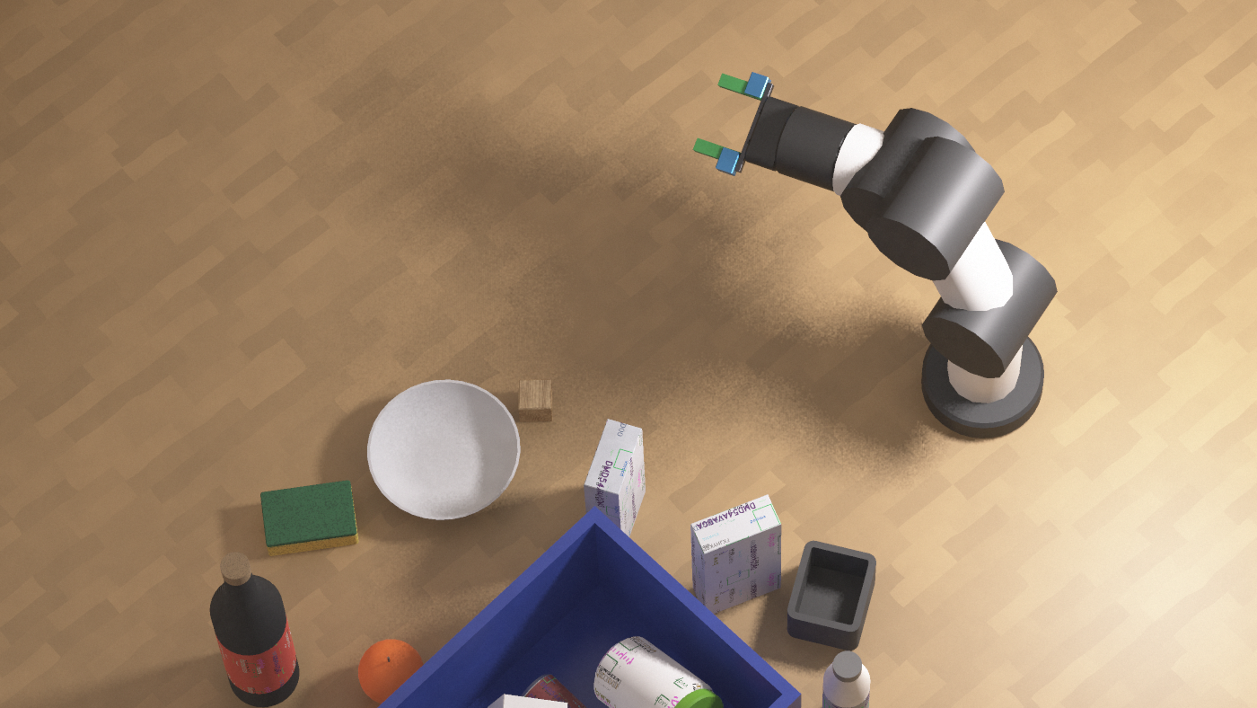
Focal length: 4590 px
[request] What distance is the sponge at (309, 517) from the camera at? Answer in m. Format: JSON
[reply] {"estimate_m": 4.95}
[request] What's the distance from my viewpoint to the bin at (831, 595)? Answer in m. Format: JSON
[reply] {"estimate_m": 4.93}
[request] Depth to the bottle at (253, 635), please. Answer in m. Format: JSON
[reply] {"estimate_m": 4.72}
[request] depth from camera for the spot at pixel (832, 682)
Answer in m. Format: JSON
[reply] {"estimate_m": 4.76}
